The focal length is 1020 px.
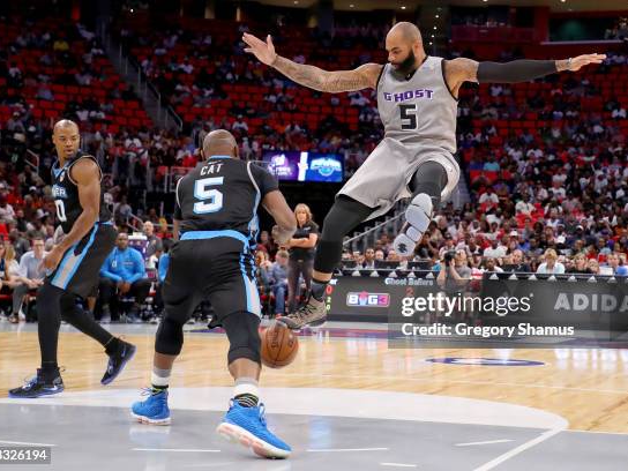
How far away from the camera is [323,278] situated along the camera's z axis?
6324 mm

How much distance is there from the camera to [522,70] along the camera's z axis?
5.84 meters

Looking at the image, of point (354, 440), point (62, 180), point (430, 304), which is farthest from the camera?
point (430, 304)

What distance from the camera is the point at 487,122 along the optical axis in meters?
29.9

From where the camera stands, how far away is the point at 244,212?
563 centimetres

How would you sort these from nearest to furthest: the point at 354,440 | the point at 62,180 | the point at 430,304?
the point at 354,440
the point at 62,180
the point at 430,304

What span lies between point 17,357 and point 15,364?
26.4 inches

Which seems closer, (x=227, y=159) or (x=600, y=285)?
(x=227, y=159)

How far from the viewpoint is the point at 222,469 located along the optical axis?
15.5 feet

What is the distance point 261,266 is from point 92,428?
1157 cm

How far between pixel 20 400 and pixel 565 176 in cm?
2077

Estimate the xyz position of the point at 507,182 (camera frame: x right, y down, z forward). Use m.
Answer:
(4.88, -1.32, 25.65)

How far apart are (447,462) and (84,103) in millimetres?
22781

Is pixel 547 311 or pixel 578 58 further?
pixel 547 311

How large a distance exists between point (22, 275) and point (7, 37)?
14848 millimetres

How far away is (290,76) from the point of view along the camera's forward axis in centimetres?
640

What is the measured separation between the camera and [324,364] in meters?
10.2

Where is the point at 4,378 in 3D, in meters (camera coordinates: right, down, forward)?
(-2.55, 1.17, 8.42)

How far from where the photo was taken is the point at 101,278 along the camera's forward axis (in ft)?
52.2

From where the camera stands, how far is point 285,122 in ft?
95.8

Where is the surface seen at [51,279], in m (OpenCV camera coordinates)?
(-1.90, 0.32, 7.40)

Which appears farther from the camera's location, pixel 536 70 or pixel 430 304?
pixel 430 304

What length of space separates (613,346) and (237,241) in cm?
894
